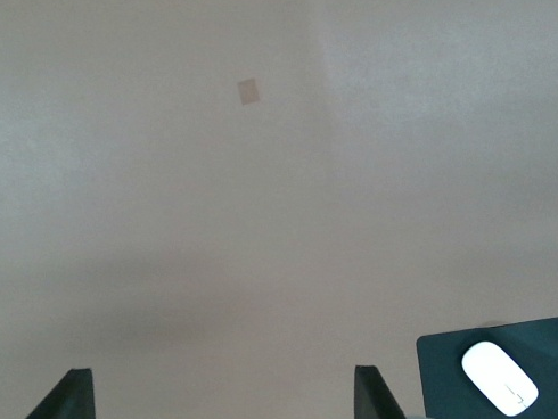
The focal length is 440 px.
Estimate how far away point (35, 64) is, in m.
0.57
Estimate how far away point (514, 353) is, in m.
0.59
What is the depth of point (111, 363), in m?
0.61
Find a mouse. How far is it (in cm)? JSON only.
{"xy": [502, 380], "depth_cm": 56.8}
